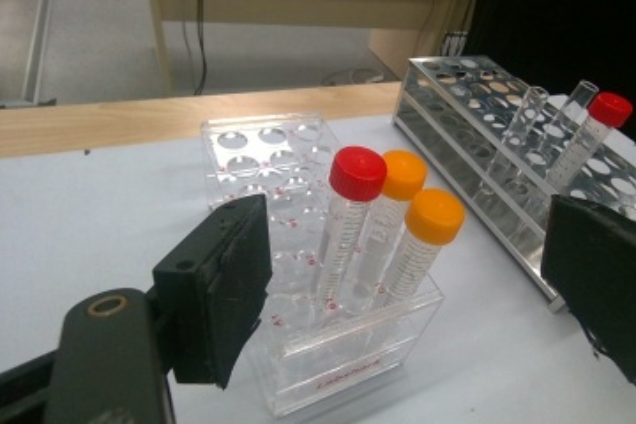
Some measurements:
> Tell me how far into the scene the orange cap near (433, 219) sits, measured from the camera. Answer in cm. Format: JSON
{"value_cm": 13.9}
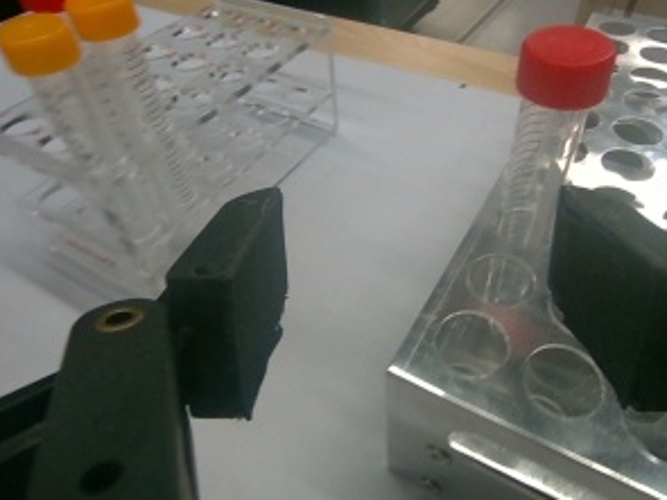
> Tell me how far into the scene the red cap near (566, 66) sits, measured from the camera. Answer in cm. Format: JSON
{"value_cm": 10.5}
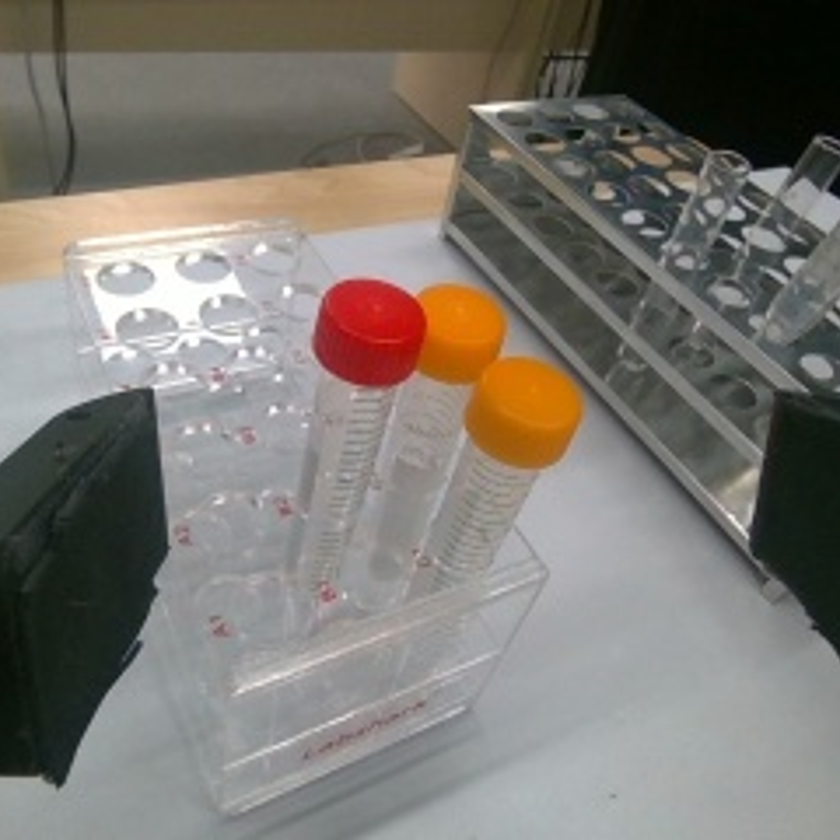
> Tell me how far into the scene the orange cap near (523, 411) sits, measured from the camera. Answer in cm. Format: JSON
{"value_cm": 14.0}
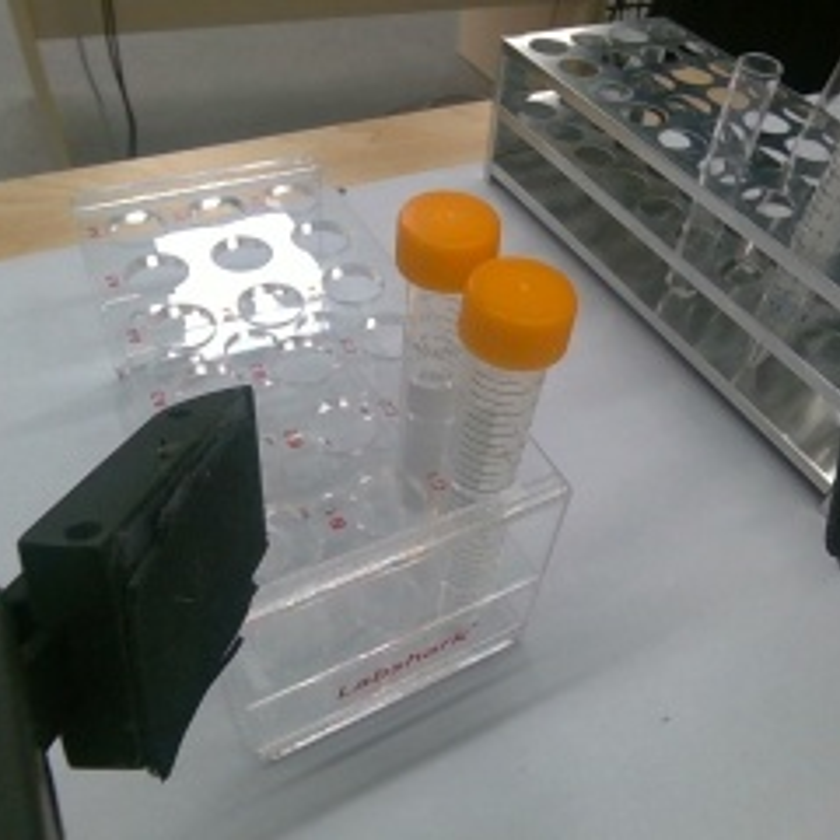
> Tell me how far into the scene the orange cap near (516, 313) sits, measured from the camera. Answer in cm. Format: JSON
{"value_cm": 13.3}
